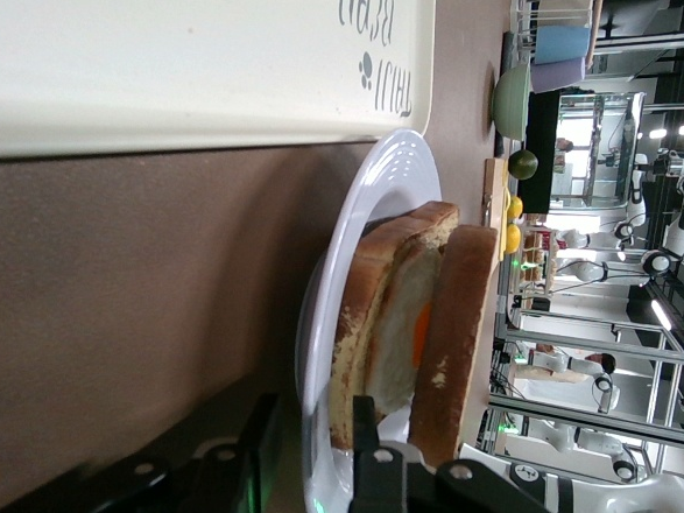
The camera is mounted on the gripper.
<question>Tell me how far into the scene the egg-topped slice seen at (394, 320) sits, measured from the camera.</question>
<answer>20.2 centimetres</answer>
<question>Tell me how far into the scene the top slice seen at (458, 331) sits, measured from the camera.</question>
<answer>16.6 centimetres</answer>
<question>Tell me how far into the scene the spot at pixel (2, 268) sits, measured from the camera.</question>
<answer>8.9 centimetres</answer>
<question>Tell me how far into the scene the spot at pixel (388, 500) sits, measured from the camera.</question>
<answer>9.6 centimetres</answer>
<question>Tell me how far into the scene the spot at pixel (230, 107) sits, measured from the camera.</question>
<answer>14.7 centimetres</answer>
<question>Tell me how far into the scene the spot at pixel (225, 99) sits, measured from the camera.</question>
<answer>14.5 centimetres</answer>
